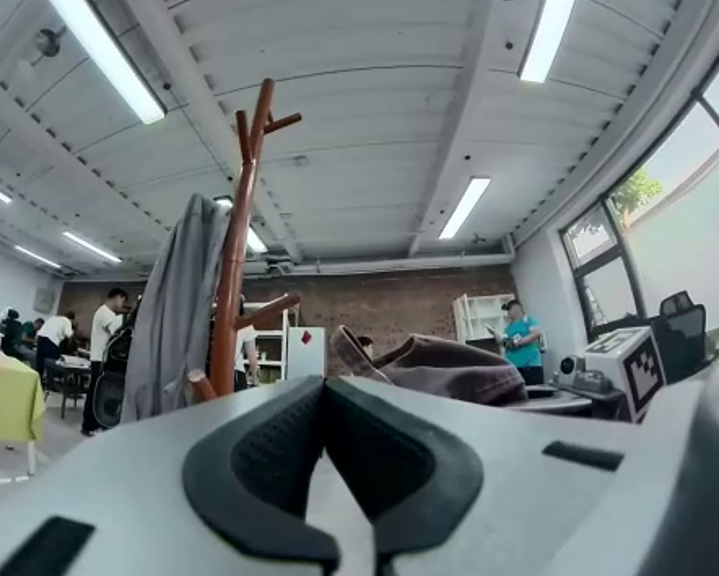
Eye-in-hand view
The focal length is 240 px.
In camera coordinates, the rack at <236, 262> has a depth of 0.33 m.
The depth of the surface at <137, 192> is 2.11 m.
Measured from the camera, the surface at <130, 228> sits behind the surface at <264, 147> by 0.92 m.
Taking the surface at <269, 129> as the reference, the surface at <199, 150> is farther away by 1.34 m.
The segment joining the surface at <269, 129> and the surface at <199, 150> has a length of 2.09 m.
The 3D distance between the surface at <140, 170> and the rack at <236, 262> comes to 2.84 m.
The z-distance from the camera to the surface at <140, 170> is 1.79 m.
